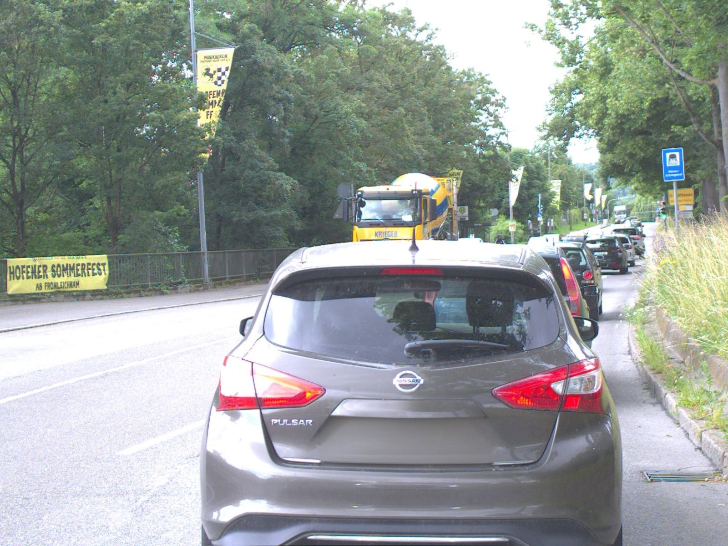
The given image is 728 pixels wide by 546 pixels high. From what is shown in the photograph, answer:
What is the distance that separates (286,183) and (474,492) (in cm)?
4872

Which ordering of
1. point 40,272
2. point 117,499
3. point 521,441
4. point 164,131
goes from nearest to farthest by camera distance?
point 521,441, point 117,499, point 40,272, point 164,131

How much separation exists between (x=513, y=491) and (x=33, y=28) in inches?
1579

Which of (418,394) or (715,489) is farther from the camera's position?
(715,489)

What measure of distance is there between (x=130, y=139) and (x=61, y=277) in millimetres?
6337

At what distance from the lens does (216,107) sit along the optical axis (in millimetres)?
45719

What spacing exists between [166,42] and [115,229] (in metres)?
6.11

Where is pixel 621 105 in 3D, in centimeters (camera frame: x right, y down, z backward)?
(895, -578, -5412)

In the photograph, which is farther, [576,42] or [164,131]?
[164,131]

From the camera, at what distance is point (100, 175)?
177ft

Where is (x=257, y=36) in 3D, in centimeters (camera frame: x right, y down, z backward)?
(-384, -848, -5630)

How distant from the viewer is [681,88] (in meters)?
46.1

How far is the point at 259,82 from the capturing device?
55.2m

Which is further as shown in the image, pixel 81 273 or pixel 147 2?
pixel 147 2

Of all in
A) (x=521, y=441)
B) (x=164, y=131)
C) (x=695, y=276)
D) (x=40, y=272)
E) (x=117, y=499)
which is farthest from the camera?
(x=164, y=131)

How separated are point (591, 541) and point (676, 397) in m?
8.41

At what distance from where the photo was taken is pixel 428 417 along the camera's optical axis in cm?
595

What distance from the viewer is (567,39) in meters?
40.8

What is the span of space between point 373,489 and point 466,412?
0.47 m

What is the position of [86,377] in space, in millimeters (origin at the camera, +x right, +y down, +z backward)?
(-3111, 1165, -17472)

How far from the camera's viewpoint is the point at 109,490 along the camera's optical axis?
9631 millimetres

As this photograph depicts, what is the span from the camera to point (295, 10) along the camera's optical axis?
6586cm

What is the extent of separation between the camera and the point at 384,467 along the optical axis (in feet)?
19.8
